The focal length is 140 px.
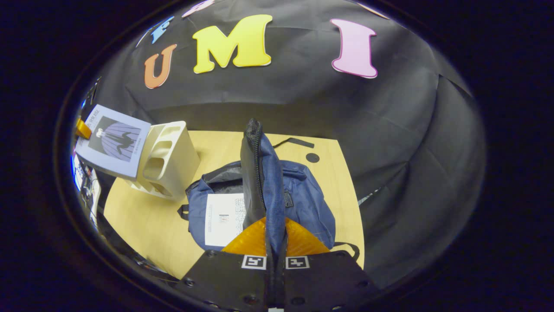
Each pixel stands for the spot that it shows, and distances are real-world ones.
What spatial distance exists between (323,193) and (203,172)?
44.7 centimetres

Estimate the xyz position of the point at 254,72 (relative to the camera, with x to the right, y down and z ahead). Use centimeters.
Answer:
(-7.7, -41.8, 42.3)

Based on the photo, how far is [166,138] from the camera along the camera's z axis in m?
0.37

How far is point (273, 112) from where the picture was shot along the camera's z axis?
0.56 metres

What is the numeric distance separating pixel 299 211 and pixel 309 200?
4.8 cm

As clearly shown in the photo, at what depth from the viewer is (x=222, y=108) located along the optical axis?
56.6cm

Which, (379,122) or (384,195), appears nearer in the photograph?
(379,122)

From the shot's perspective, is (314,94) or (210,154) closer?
(314,94)

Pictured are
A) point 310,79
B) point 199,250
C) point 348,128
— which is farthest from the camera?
point 348,128

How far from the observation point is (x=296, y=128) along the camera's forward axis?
0.62 meters

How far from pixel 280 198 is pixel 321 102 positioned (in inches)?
20.42

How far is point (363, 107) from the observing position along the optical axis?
0.45 metres

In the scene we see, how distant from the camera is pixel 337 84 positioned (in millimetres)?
402

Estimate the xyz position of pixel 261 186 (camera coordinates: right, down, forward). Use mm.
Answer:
(-12, 17, 127)

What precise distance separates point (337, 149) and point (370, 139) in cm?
18.3

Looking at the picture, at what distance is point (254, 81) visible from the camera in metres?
0.45

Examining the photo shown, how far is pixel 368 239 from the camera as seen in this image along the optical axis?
0.59 metres

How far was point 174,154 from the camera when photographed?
13.65 inches

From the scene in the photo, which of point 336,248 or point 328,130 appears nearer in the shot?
point 336,248

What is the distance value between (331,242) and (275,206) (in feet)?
0.81

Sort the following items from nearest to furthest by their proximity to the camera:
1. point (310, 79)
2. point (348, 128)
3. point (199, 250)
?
1. point (199, 250)
2. point (310, 79)
3. point (348, 128)

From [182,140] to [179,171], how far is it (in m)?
0.12

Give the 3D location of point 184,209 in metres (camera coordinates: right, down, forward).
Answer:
(-0.292, 0.148, 0.376)
